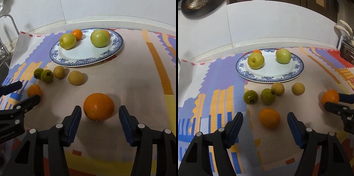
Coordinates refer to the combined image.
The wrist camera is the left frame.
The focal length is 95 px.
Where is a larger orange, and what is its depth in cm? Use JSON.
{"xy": [98, 106], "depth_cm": 10.5}
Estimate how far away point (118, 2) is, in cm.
23.9
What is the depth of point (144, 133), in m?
0.063
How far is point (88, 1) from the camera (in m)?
0.251
